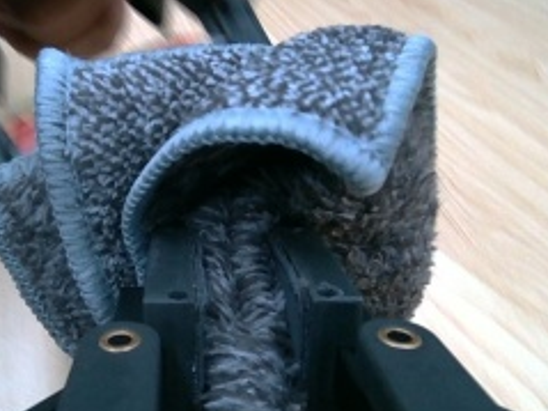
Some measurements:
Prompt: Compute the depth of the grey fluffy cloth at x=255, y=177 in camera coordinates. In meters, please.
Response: Estimated at 0.095 meters.

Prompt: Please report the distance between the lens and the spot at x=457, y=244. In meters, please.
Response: 0.261 meters or so.

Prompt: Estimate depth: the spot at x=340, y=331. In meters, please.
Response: Maybe 0.077 meters.

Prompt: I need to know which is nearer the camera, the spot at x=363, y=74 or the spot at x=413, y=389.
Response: The spot at x=413, y=389 is closer.

